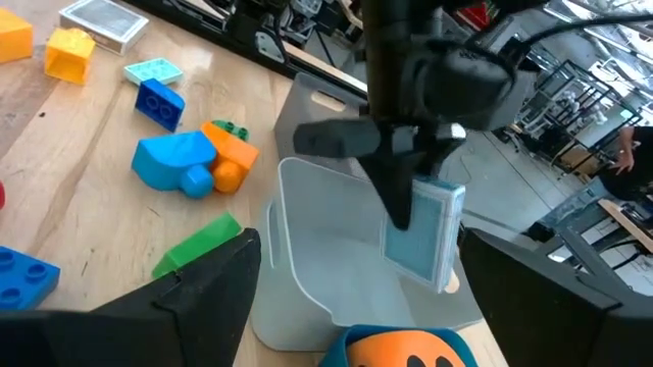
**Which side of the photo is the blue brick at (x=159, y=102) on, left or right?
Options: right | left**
left

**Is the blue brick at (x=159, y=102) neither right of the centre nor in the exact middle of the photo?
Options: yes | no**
yes

